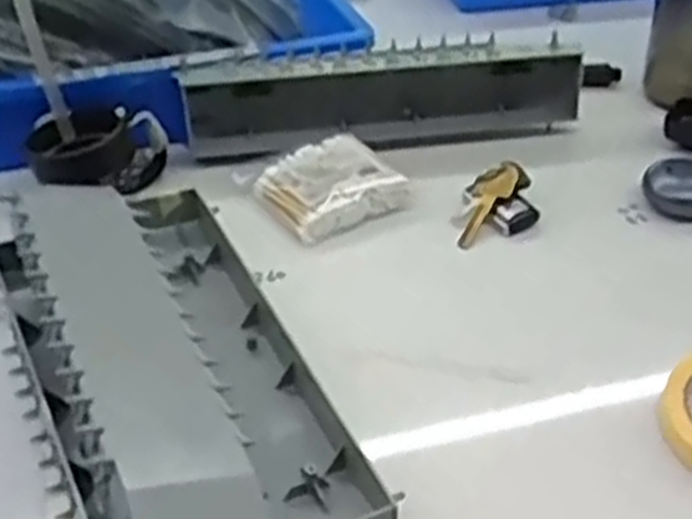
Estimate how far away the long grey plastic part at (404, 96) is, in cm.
74.4
